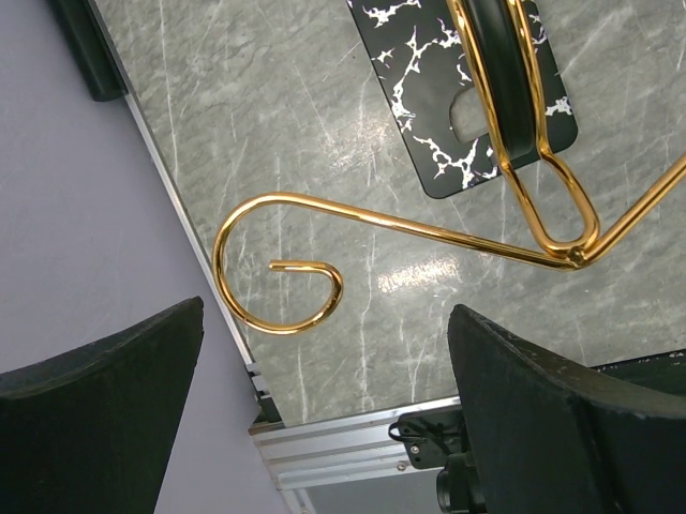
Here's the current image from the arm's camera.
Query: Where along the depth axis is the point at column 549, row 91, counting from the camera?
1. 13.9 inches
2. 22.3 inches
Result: 1
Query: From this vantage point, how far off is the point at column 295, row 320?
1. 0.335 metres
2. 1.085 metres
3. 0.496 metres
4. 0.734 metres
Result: 3
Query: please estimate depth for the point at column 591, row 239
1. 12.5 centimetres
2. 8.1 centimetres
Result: 1
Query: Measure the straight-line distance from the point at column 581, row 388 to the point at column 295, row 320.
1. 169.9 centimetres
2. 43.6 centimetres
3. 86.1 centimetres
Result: 2
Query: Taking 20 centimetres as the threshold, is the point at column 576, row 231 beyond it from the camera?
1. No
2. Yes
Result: 2
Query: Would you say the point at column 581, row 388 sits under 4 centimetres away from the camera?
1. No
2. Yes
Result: 1
